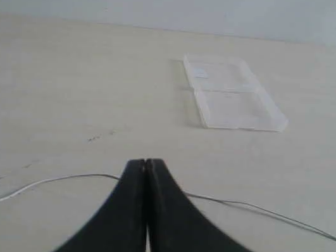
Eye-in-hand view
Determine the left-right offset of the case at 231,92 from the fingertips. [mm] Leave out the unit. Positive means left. -142
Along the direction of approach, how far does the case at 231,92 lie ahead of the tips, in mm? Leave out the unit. 369
